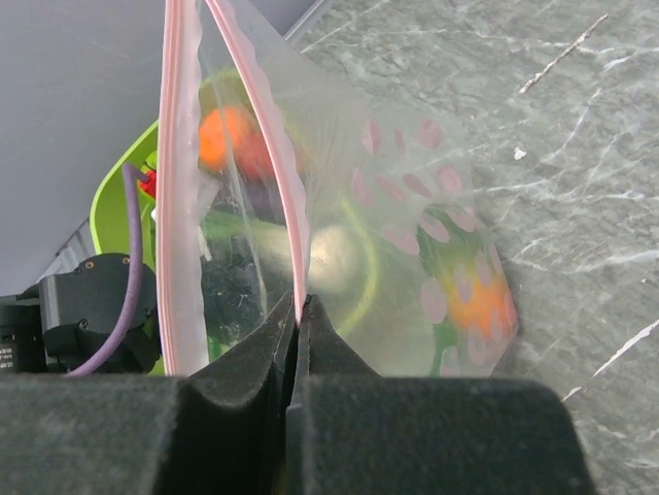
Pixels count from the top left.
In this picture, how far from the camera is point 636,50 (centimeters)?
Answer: From the viewpoint of this photo, point 636,50 is 41.1 cm away.
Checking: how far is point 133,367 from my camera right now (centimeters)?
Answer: From the viewpoint of this photo, point 133,367 is 29.3 cm away.
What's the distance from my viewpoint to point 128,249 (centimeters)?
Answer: Point 128,249 lies at roughly 53.4 cm from the camera.
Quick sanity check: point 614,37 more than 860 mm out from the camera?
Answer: No.
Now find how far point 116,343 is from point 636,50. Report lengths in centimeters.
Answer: From point 636,50 to point 116,343 it is 49.6 cm.
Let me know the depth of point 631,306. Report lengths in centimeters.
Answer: Point 631,306 sits 36.4 cm from the camera.
